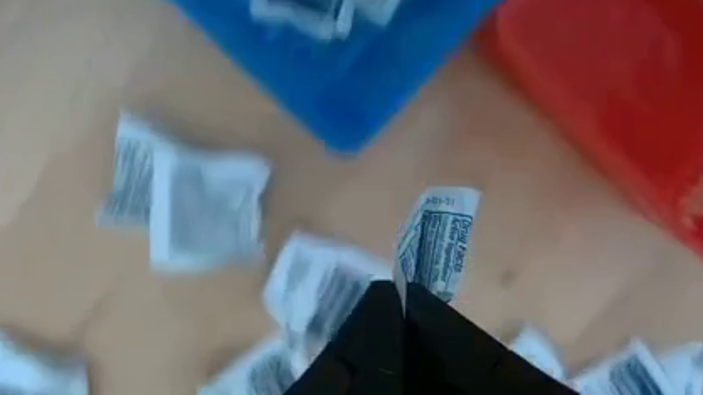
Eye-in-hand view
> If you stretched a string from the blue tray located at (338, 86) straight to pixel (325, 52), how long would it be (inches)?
Roughly 0.6in.
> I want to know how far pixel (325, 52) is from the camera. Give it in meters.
Pixel (325, 52) sits about 0.224m away.
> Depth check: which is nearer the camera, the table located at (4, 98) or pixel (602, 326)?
Going with the table located at (4, 98).
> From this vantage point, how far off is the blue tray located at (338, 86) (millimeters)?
Maybe 222mm.
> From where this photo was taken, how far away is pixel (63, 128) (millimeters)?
215mm or so.
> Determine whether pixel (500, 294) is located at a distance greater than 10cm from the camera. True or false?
True.
